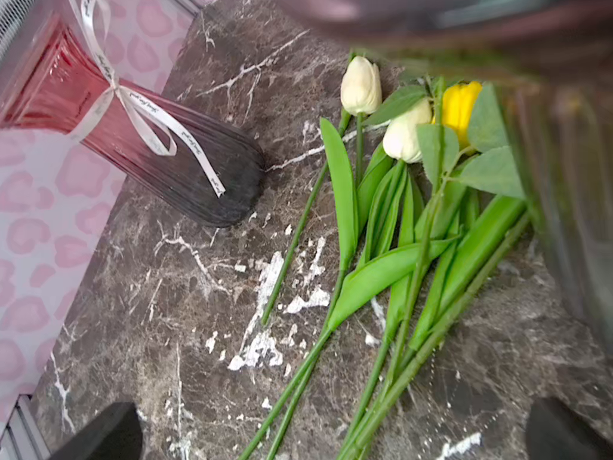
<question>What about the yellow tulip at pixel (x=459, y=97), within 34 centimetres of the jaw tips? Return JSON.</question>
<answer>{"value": true}</answer>
